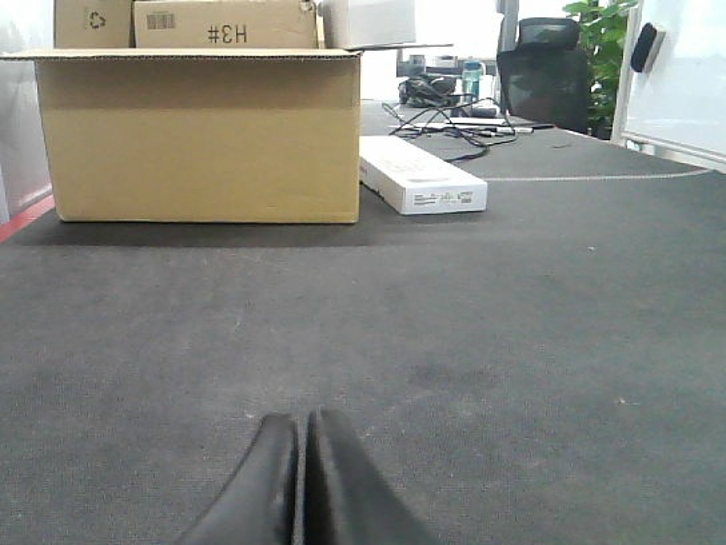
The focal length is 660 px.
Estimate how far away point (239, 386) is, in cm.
51.5
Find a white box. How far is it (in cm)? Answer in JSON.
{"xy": [354, 23], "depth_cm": 81.9}
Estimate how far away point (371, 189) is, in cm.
120.3
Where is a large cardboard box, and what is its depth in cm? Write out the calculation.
Pixel: (162, 134)
Edges: (44, 136), (358, 136)
Size in the image = 358 − 44 = 314 px
Physical size ≈ 44.0 cm
Depth = focal length × physical size ÷ size in the image = 660 × 44.0 ÷ 314 = 92.5 cm
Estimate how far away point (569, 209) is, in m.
1.06
